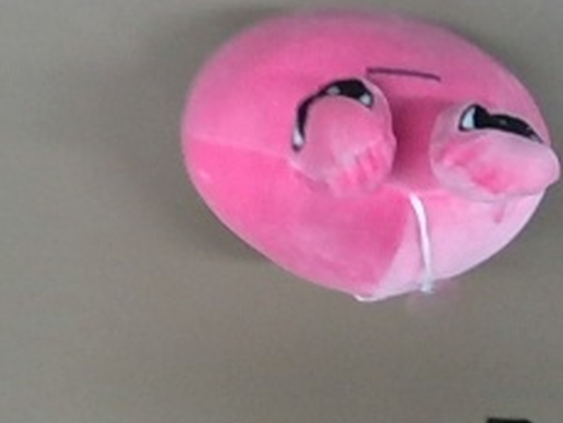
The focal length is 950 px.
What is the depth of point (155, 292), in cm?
59.4
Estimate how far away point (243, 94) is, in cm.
46.5
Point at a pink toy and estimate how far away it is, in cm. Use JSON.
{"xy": [365, 147], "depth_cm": 38.7}
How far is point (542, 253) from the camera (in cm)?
60.0
